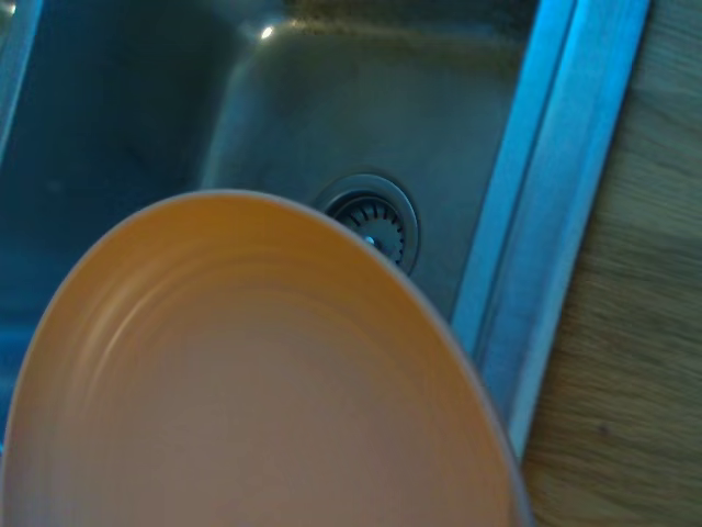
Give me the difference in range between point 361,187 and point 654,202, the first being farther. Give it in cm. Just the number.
27.9
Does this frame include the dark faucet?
nope
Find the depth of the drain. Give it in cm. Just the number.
53.5
